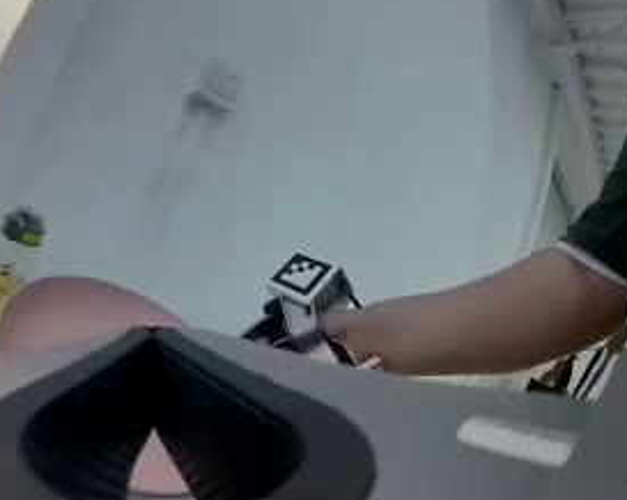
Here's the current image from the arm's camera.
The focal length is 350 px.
the point at 180,191 depth (from camera) (inches) = 24.2
the point at 180,191 → the plate at pixel 81,322 length (inches) = 14.2
the plate at pixel 81,322 depth from viewpoint (inches) = 12.3
direct distance the point at 368,58–the point at 79,150 (inches) = 28.7
the point at 79,150 z-depth (inches) = 18.1
